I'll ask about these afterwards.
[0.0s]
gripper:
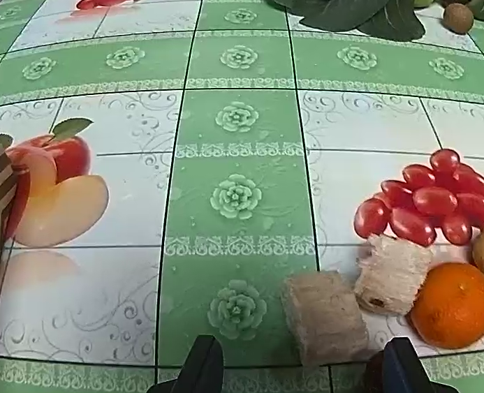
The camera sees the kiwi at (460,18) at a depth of 26.1 centimeters.
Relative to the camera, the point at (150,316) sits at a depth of 14.5 centimeters.
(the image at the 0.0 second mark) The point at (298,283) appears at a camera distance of 12.6 centimeters.
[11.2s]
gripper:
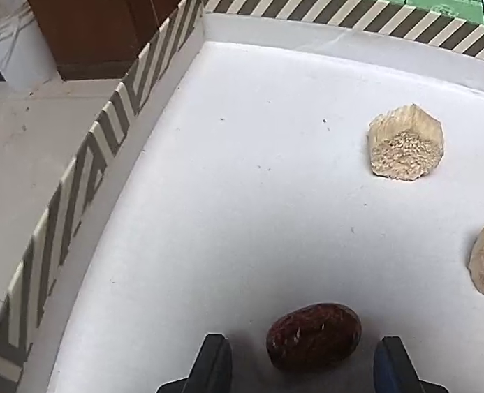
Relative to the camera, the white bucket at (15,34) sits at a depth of 139.0 centimeters.
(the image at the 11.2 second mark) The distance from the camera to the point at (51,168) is 127.5 centimeters.
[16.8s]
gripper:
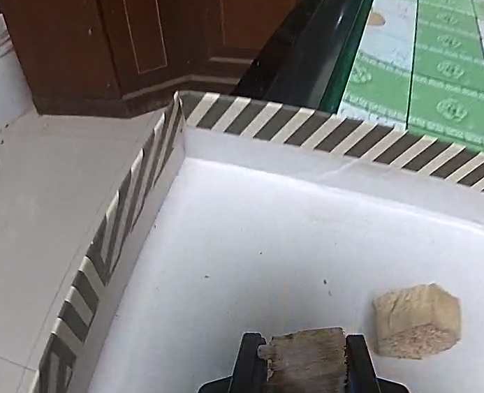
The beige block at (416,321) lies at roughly 12.1 centimeters from the camera.
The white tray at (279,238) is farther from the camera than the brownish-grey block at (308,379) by 6.7 centimeters.
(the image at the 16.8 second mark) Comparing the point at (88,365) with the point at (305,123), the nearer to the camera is the point at (88,365).
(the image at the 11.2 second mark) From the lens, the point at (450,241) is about 14.5 centimeters away.
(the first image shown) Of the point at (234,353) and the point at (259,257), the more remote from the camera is the point at (259,257).
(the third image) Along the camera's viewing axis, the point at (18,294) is 100.8 centimeters out.
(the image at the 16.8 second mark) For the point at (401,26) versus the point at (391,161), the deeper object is the point at (401,26).
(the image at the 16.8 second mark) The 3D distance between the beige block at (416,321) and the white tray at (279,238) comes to 6.5 centimeters.
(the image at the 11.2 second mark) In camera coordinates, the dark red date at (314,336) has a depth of 11.6 centimeters.
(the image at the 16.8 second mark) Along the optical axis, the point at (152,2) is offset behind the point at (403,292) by 109.3 centimeters.
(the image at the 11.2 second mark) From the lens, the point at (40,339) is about 11.8 centimeters away.
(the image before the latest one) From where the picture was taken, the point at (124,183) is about 16.7 centimeters away.
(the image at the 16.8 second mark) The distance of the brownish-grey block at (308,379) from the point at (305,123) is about 10.1 centimeters.
